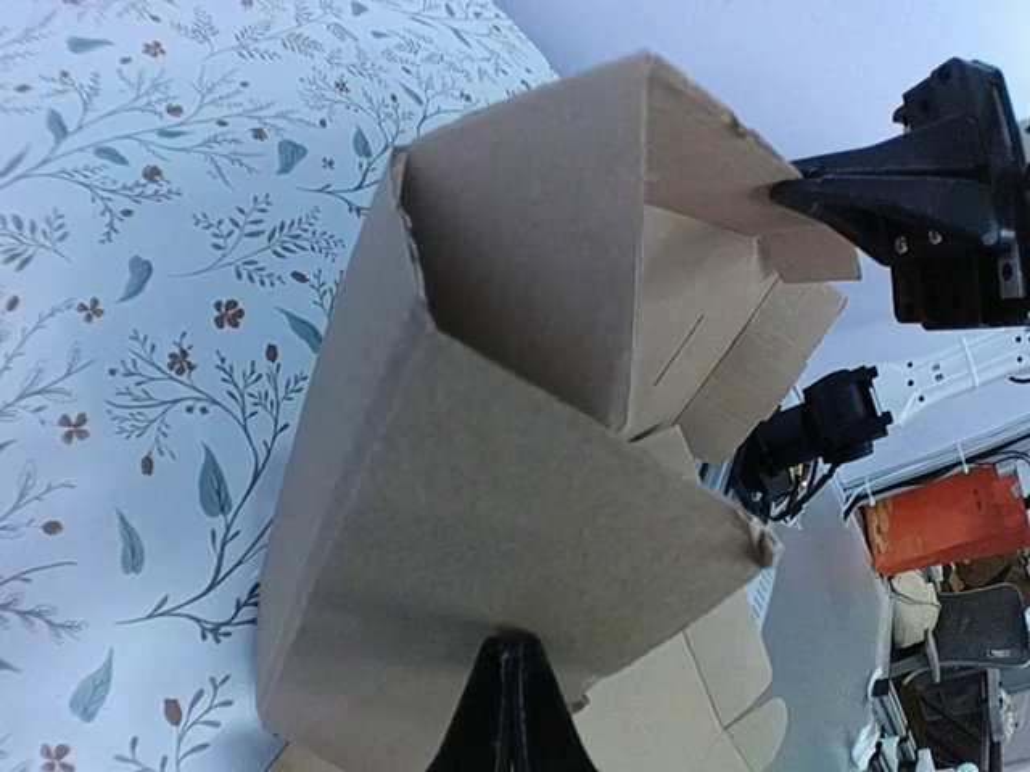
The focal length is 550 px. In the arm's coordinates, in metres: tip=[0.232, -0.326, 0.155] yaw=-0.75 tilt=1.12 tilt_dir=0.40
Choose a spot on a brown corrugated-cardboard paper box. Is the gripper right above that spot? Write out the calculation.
Brown corrugated-cardboard paper box: at (517, 333)
Where the gripper would land: (512, 662)
Offset right in the image ~ -0.020 m
Offset up in the image ~ 0.051 m
Image right, in the arm's axes = (cos(yaw), sin(yaw)) = (cos(-0.75), sin(-0.75)) = (0.732, -0.682)
Image up, in the arm's axes = (-sin(yaw), cos(yaw)) = (0.682, 0.732)
Move = offset right * image right + offset up * image up = -0.020 * (0.732, -0.682) + 0.051 * (0.682, 0.732) = (0.020, 0.051) m
Goal = tip + move = (0.232, -0.326) + (0.020, 0.051) = (0.252, -0.275) m
Distance to move = sqrt(0.020**2 + 0.051**2) = 0.055 m
Lined up (within 0.02 m)? 0.055 >= 0.02, so no
